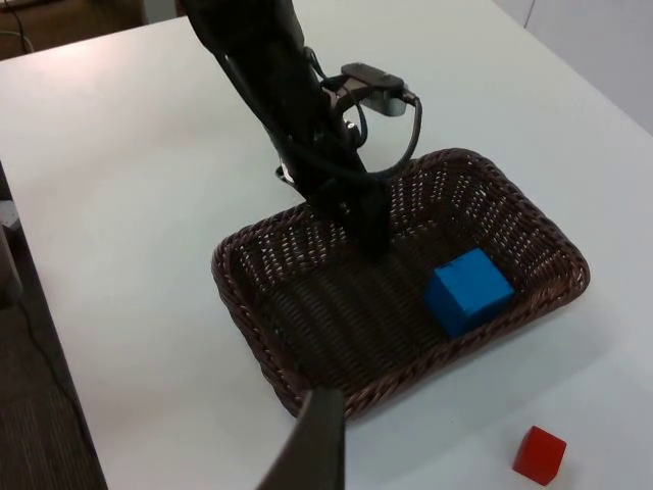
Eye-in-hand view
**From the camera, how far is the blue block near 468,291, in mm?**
522 mm

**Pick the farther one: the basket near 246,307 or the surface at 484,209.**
the surface at 484,209

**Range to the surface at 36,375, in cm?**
136.1 cm

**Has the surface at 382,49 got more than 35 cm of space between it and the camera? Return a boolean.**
true

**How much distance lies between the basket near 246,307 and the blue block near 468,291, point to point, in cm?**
18.5 cm

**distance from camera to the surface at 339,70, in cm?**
78.9 cm

